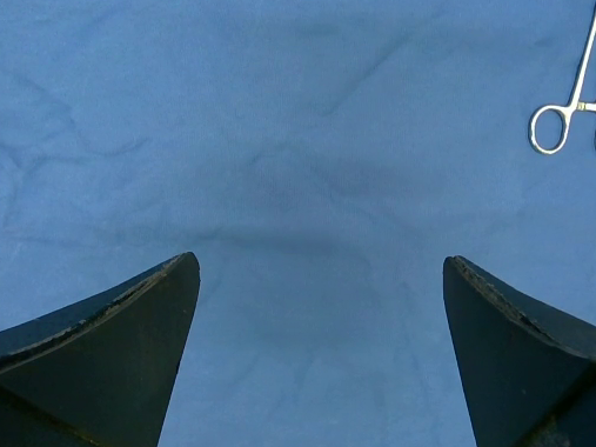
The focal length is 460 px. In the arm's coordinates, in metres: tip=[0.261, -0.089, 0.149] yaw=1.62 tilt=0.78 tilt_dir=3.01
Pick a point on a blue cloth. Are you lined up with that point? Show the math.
Blue cloth: at (296, 105)
Going straight down, the gripper lands at: (293, 212)
Gap right in the image ≈ 0.002 m
Gap up in the image ≈ 0.062 m
Image right, in the arm's axes = (cos(yaw), sin(yaw)) = (cos(1.62), sin(1.62)) = (-0.049, 0.999)
Image up, in the arm's axes = (-sin(yaw), cos(yaw)) = (-0.999, -0.049)
Move = gap right × image right + gap up × image up = 0.002 × (-0.049, 0.999) + 0.062 × (-0.999, -0.049) = (-0.062, -0.001) m
New position = tip + move = (0.261, -0.089) + (-0.062, -0.001) = (0.199, -0.090) m
Distance to move = √((-0.062)² + (-0.001)²) = 0.062 m
Lined up (within 0.02 m)? 0.062 ≥ 0.02, so no
